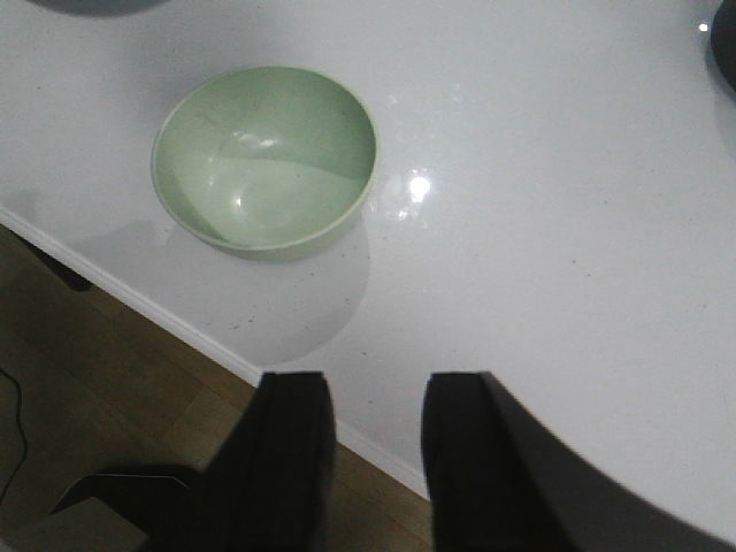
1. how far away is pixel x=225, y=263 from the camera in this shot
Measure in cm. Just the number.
36.4
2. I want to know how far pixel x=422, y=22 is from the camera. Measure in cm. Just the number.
46.0
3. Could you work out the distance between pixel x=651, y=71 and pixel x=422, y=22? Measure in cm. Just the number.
18.0
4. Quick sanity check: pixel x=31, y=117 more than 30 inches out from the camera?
No.
